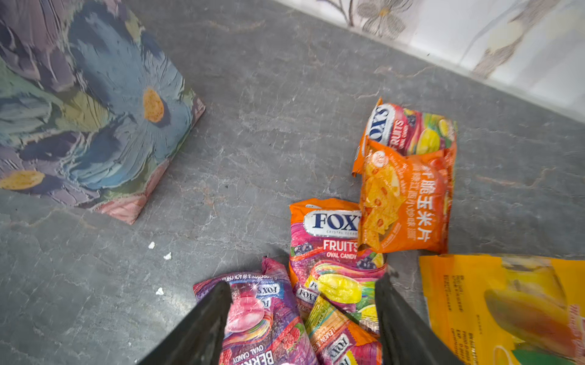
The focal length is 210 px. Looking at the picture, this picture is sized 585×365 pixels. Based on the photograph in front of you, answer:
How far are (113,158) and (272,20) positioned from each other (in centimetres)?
39.3

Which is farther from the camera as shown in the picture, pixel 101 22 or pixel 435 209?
pixel 435 209

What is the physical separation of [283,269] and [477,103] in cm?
41.1

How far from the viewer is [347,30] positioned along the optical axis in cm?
42.3

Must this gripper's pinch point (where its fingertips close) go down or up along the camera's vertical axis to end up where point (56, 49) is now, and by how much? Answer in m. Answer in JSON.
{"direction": "up", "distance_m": 0.132}

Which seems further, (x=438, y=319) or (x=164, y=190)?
(x=164, y=190)

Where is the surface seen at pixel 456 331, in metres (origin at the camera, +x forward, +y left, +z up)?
(0.206, -0.155, -0.146)

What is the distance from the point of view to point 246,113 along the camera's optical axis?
360 mm

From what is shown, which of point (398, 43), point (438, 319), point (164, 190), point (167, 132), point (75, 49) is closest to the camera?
point (75, 49)

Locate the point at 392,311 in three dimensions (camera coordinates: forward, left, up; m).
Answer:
(0.072, -0.032, -0.044)

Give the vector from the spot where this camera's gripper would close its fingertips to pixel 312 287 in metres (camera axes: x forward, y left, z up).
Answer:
(0.156, -0.016, -0.077)

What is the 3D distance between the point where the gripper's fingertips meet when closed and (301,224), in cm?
17.7

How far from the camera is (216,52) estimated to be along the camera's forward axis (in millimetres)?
410

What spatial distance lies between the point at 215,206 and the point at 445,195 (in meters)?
0.31

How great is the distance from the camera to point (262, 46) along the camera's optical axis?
41.3 centimetres

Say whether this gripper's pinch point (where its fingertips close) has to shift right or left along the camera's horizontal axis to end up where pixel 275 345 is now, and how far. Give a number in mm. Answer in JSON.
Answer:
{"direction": "left", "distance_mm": 25}

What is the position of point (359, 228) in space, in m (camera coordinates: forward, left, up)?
(0.242, -0.069, -0.058)

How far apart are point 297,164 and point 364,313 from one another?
25.4 cm

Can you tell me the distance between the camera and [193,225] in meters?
0.30

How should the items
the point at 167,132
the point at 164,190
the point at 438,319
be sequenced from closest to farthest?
the point at 438,319
the point at 167,132
the point at 164,190

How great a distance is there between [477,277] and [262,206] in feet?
0.85

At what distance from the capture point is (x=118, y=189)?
0.24 meters

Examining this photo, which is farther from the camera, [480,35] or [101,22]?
[480,35]

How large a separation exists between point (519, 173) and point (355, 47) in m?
0.34

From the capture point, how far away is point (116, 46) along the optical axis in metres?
0.18

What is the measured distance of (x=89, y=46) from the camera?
163 mm

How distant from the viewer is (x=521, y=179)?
0.31m
